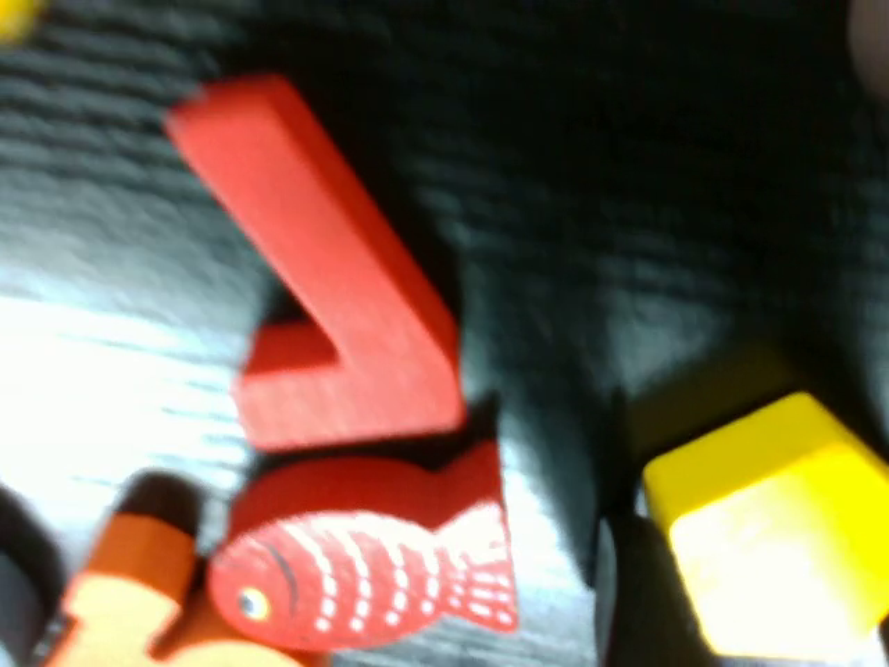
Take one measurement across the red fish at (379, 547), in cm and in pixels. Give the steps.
Physical size ≈ 3.9 cm
Edges: (207, 568), (508, 533)
Size in the image = √((508 - 207)² + (568 - 533)²) = 303 px
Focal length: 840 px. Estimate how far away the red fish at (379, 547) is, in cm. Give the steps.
Distance from the camera = focal length · physical size / size in the image = 840 · 3.9 / 303 = 10.8 cm
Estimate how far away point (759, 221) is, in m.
0.096
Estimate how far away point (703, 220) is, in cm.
9.6
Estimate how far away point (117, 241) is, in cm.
9.6
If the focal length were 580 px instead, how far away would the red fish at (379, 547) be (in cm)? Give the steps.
Distance from the camera = focal length · physical size / size in the image = 580 · 3.9 / 303 = 7.5 cm
